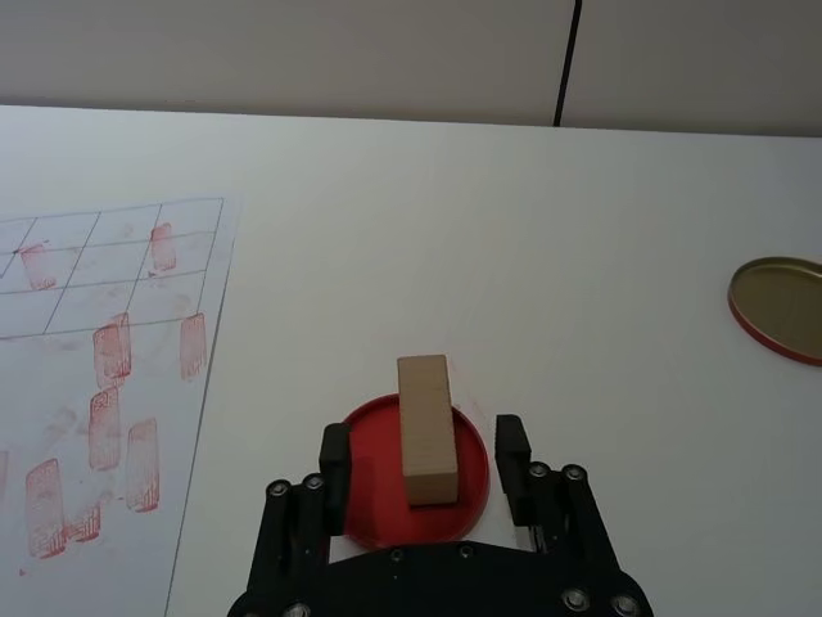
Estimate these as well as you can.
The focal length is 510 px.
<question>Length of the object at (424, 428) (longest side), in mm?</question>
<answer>55 millimetres.</answer>
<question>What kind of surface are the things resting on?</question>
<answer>A plain white tabletop</answer>
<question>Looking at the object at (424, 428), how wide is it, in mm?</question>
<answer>18 millimetres.</answer>
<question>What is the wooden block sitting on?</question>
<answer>A round red dish or lid</answer>
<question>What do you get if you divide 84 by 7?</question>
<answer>Dividing 84 by 7 gives 12.</answer>
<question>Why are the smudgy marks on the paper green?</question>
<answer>The marks on the paper are actually red, not green.</answer>
